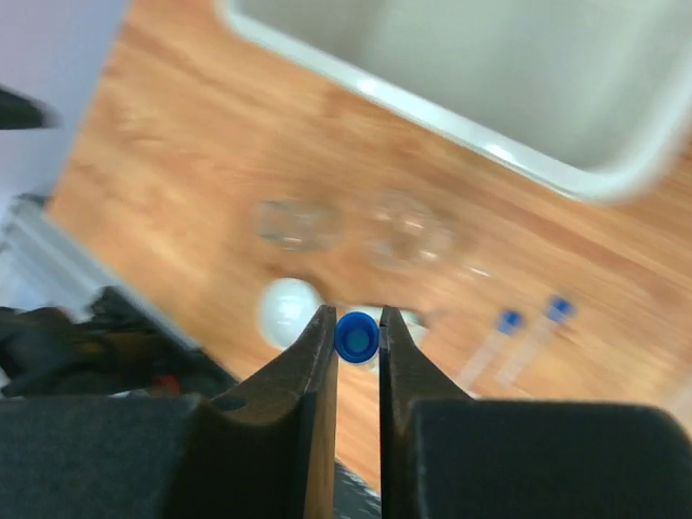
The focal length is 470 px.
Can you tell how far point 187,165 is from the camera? Approximately 516 millimeters.
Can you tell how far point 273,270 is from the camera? Approximately 460 millimeters.
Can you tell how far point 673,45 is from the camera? Approximately 308 millimeters.
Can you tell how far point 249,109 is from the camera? Approximately 482 millimeters.
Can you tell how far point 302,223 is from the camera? Approximately 437 millimeters.
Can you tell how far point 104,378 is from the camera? Approximately 424 millimeters.
